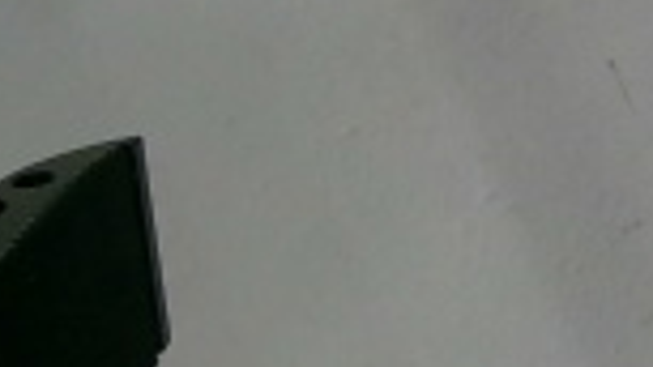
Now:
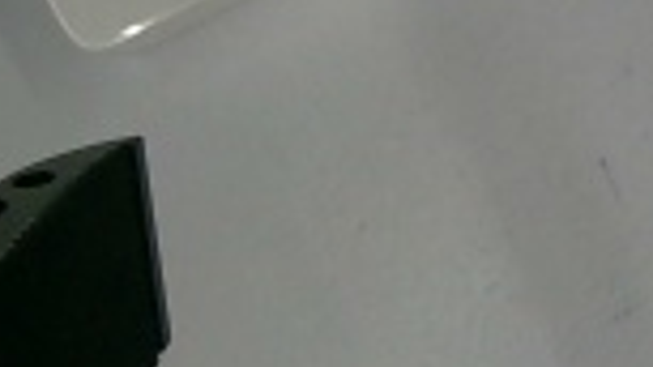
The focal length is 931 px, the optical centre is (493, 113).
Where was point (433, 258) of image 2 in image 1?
[429, 165]
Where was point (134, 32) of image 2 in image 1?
out of view
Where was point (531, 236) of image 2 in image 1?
[534, 143]
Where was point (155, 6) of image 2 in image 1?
out of view
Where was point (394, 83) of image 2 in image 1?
out of view
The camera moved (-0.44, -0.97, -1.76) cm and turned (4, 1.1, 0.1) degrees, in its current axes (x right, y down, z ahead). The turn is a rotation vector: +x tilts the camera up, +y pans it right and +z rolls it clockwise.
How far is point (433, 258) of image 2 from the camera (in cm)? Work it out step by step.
Same point in image 1: (429, 165)
Lens distortion: small
Corrected for the turn = (429, 165) rotated by (-4, -1.1, -0.1) degrees = (411, 231)
Parallax in y = 231 - 258 = -27 px
Pixels from centre = 231 - 113 = 118 px
Depth = (focal length × move down - pixels from centre × move ahead) / parallax = (931 × (-0.97) - 118 × (-1.76)) / (-27) = (-903.07 - (-207.68)) / (-27) = -695.39 / (-27) = 25.8 cm
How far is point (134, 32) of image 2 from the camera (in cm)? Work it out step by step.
Same point in image 1: out of view, so can't triangulate
Depth ≈ 22.4 cm
